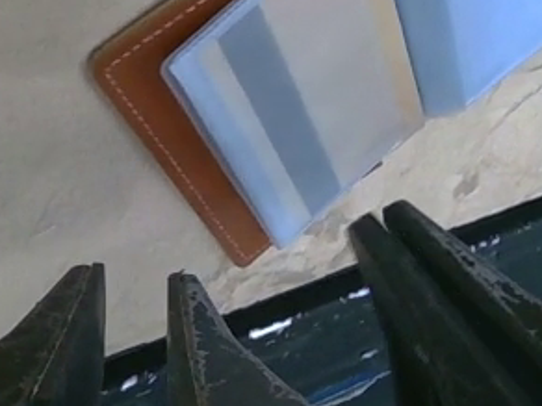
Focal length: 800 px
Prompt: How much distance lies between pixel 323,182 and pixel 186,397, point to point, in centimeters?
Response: 15.8 centimeters

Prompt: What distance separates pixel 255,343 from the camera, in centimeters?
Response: 29.5 centimeters

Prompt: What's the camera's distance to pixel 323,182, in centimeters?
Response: 24.1 centimeters

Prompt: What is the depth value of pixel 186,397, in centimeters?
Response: 8.8 centimeters

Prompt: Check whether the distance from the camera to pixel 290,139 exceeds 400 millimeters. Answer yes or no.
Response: No

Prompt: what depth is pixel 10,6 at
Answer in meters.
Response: 0.156 meters

